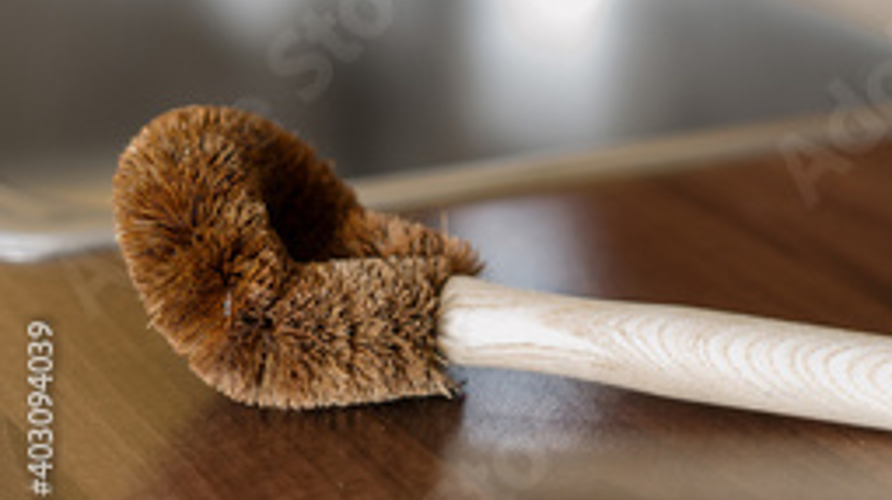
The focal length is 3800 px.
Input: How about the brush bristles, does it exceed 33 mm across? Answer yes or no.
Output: yes
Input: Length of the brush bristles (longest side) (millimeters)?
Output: 98 mm
